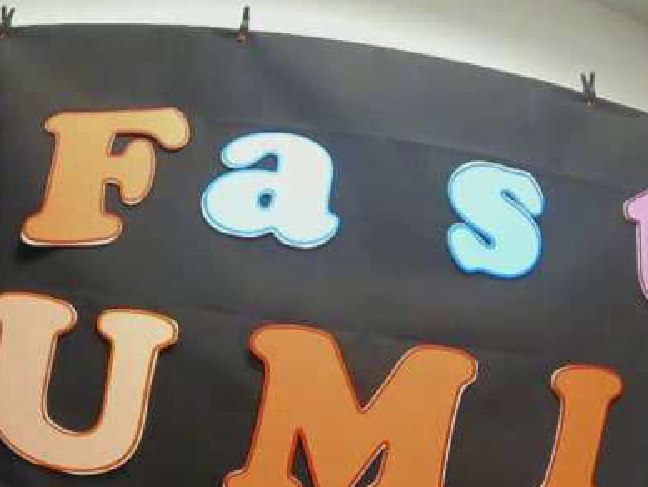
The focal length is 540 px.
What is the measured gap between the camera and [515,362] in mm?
812

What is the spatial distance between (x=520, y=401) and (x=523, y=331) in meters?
0.130

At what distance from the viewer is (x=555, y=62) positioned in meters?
2.159

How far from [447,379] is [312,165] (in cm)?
47.2

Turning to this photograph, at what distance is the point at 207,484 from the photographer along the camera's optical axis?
69.7 cm

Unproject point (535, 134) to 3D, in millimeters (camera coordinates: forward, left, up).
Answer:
(1055, -457, 266)

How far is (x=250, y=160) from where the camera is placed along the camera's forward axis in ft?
3.098

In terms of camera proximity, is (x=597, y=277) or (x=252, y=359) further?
(x=597, y=277)

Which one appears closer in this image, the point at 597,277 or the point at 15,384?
the point at 15,384

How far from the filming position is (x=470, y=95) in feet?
3.559

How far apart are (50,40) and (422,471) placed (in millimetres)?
1279

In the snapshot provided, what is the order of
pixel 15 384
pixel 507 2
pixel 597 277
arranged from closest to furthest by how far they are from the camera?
pixel 15 384 < pixel 597 277 < pixel 507 2

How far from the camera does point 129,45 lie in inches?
42.40

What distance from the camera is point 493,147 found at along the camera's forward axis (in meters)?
1.022

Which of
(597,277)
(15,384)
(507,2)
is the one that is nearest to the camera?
(15,384)

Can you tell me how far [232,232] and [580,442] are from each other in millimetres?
713

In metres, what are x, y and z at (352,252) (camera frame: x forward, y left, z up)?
(0.876, -0.047, -0.016)

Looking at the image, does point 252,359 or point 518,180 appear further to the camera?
point 518,180

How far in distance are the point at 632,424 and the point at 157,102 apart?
44.35 inches

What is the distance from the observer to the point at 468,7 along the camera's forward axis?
2210 millimetres

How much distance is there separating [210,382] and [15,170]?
1.969 ft

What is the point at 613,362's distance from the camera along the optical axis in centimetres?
83.0

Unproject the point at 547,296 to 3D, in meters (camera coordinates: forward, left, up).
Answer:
(0.874, -0.395, -0.092)
